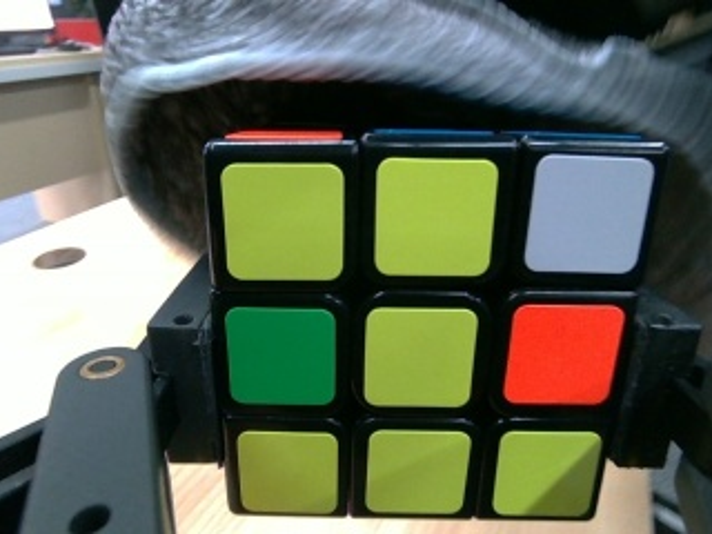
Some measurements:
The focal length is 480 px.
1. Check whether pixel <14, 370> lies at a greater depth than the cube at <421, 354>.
yes
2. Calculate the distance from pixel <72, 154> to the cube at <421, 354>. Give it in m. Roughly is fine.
1.92 m
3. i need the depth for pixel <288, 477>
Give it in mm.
82 mm
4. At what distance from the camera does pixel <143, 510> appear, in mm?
47 mm
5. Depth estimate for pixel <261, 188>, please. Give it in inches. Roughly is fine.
3 in
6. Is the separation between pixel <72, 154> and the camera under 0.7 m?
no
